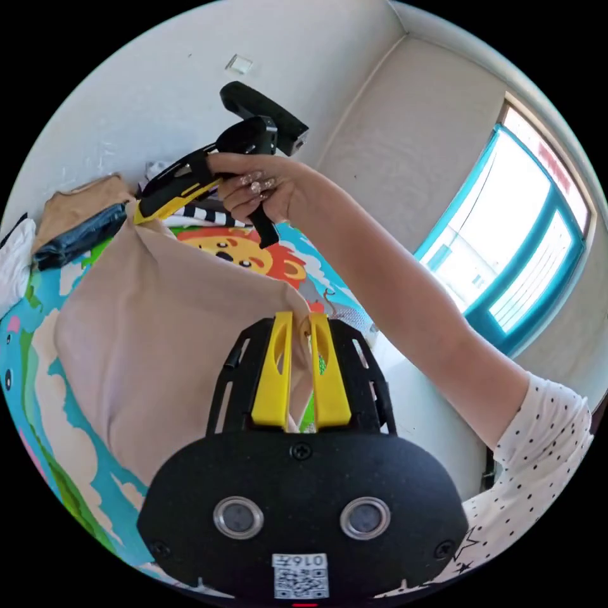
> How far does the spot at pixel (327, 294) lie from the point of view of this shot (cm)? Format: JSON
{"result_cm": 50.8}
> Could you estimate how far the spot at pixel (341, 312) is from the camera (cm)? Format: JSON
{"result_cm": 48.0}
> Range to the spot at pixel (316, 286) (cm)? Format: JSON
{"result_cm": 51.8}
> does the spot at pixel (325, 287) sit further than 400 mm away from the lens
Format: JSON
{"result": true}
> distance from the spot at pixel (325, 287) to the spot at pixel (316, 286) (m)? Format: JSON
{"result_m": 0.031}
